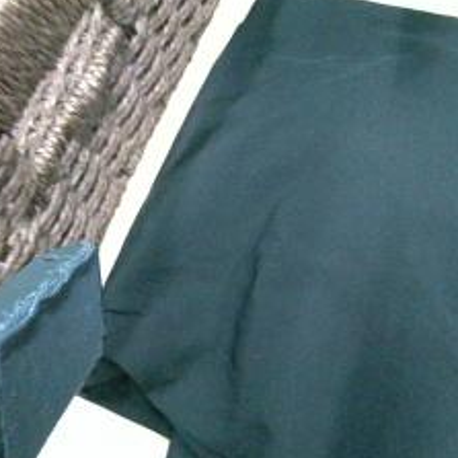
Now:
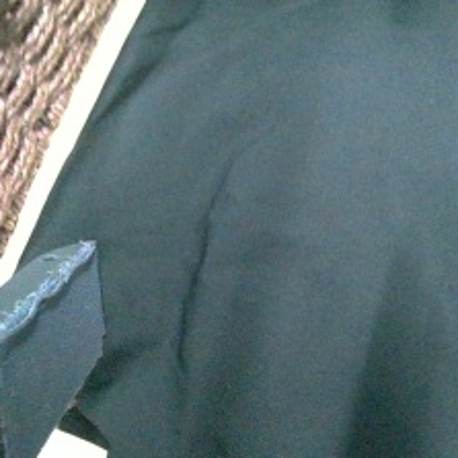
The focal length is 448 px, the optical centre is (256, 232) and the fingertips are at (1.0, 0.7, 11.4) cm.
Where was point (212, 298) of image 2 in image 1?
[260, 313]
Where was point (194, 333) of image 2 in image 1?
[245, 340]
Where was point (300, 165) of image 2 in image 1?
[333, 208]
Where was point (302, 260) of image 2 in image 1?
[334, 284]
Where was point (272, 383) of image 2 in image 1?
[305, 380]
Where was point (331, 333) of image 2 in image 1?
[356, 342]
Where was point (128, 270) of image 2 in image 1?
[192, 290]
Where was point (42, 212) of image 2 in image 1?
[123, 244]
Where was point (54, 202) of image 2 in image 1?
[134, 236]
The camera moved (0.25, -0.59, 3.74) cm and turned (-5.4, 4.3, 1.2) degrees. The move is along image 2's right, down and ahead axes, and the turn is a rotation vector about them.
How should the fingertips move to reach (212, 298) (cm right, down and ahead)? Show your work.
In image 1: (260, 313)
Lens distortion: small
Without the rotation = (260, 313) rotated by (5.4, -4.3, -1.2) degrees = (228, 270)
Disparity in y = 270 − 298 = -28 px
Pixels from centre = 270 − 232 = 38 px
Depth = (focal length × move down − pixels from centre × move ahead) ÷ disparity = (448 × (-0.59) − 38 × 3.74) ÷ (-28) = (-264.32 − 142.12) ÷ (-28) = -406.44 ÷ (-28) = 14.5 cm
Right of the camera = (x − centre x) × depth ÷ focal length = (212 − 256) × 14.5 ÷ 448 = -1.4 cm
Down from the camera = (y − centre y) × depth ÷ focal length = (298 − 232) × 14.5 ÷ 448 = 2.1 cm
Offset = (right, down, depth) − fingertips = (-1.4, 2.1, 14.5) − (1.0, 0.7, 11.4) = (-2.4, 1.4, 3.1) cm
Would closing now pinch that exact spot? no
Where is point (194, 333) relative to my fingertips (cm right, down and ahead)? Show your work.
In image 1: (245, 340)
Lens distortion: small
Without the rotation = (245, 340) rotated by (5.4, -4.3, -1.2) degrees = (214, 297)
Disparity in y = 297 − 333 = -36 px
Pixels from centre = 297 − 232 = 65 px
Depth = (focal length × move down − pixels from centre × move ahead) ÷ disparity = (448 × (-0.59) − 65 × 3.74) ÷ (-36) = (-264.32 − 243.1) ÷ (-36) = -507.42 ÷ (-36) = 14.1 cm
Right of the camera = (x − centre x) × depth ÷ focal length = (194 − 256) × 14.1 ÷ 448 = -2.0 cm
Down from the camera = (y − centre y) × depth ÷ focal length = (333 − 232) × 14.1 ÷ 448 = 3.2 cm
Offset = (right, down, depth) − fingertips = (-2.0, 3.2, 14.1) − (1.0, 0.7, 11.4) = (-3.0, 2.5, 2.7) cm
Would closing now pinch that exact spot? no
